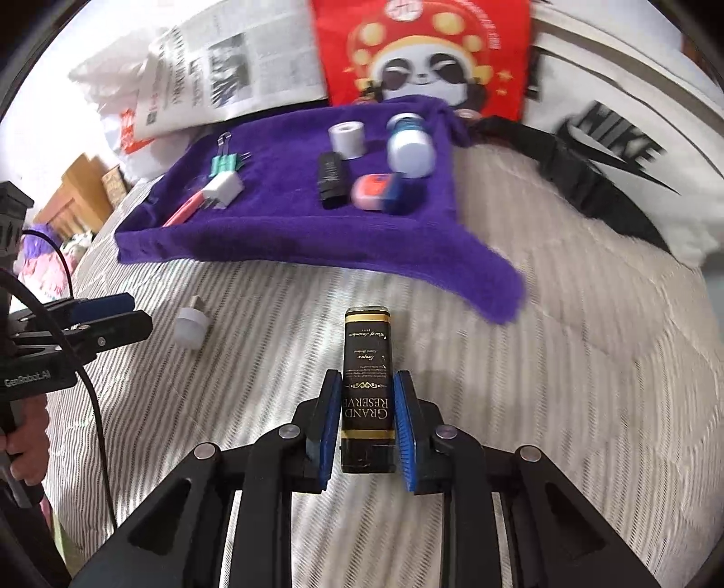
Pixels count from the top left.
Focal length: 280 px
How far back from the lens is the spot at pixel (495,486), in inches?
About 2.4 in.

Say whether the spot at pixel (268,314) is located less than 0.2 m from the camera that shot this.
Yes.

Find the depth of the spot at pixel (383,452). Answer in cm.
About 10.4 cm.

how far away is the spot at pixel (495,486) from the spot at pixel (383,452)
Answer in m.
About 0.053 m.

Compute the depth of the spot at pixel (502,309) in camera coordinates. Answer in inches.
About 5.4 in.

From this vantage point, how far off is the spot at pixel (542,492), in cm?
About 4.8 cm.

